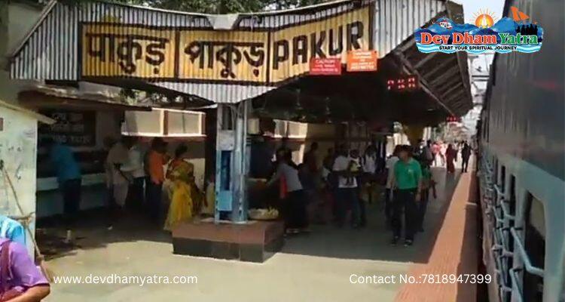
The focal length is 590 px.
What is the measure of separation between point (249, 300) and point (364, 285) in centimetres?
158

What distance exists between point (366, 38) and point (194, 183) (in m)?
4.48

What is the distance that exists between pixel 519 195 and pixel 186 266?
19.5ft

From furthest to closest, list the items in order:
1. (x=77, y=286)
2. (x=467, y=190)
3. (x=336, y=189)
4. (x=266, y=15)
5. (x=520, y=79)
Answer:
(x=467, y=190)
(x=336, y=189)
(x=266, y=15)
(x=77, y=286)
(x=520, y=79)

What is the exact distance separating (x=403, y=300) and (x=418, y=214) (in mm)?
4300

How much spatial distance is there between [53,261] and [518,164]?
22.6ft

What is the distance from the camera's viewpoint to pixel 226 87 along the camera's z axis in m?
8.53

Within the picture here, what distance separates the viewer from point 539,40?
2393 mm

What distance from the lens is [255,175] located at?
44.6 ft

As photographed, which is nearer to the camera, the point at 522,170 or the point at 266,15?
the point at 522,170

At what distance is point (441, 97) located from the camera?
14938 mm

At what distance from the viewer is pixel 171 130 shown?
1659 cm

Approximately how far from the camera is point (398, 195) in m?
9.39

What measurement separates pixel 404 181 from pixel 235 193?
263cm

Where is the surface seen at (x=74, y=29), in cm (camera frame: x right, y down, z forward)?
(-318, -186, 903)

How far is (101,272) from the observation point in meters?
7.60

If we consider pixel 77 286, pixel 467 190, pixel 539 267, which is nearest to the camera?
pixel 539 267

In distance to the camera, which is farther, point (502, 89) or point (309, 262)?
point (309, 262)

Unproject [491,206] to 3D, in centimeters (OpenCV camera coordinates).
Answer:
(197, 52, 559)

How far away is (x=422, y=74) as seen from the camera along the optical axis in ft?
33.0

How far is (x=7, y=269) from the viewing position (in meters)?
2.81

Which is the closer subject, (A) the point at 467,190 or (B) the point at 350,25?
(B) the point at 350,25

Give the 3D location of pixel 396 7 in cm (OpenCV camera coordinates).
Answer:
(146, -184, 760)
